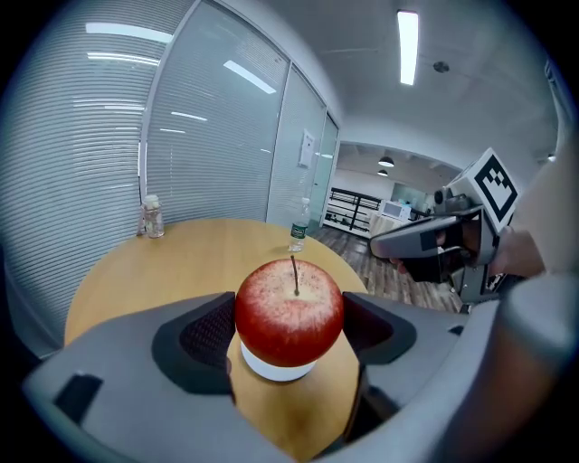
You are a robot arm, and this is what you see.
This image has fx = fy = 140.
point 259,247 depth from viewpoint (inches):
22
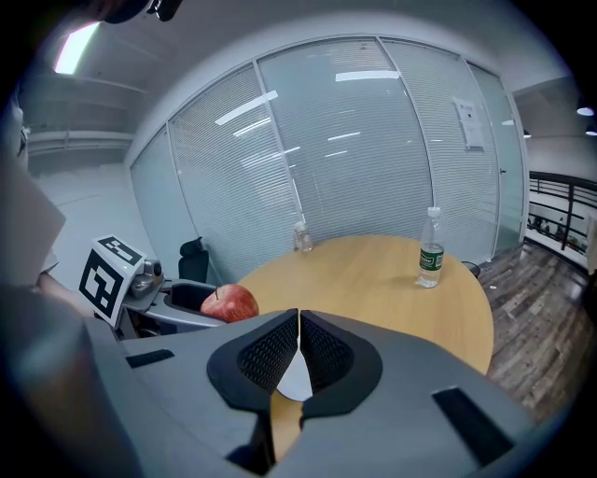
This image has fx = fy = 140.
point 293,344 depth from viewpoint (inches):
3
